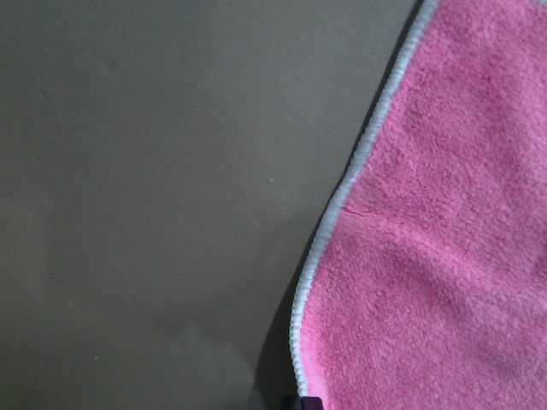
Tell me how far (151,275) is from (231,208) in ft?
0.15

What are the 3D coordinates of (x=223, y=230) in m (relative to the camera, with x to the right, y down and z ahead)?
(-0.023, 0.010, 0.182)

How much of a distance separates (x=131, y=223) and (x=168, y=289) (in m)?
0.03

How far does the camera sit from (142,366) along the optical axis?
0.18m

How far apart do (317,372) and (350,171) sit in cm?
9.4

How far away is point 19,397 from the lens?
180 mm

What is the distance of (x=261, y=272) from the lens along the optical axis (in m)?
0.18

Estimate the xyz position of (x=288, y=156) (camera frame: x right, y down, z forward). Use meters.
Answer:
(0.007, -0.023, 0.182)

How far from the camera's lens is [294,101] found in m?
0.18

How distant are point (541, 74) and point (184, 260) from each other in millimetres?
186

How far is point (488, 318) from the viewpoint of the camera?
186mm

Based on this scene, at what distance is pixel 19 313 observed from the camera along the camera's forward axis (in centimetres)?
17.9

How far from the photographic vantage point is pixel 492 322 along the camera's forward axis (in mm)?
187

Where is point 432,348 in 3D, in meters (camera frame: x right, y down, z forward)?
(0.074, 0.067, 0.187)

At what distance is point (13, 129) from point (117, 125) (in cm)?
4.6

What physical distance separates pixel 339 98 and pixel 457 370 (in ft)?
0.46

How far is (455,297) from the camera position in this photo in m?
0.18

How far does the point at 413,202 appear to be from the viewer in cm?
18.4
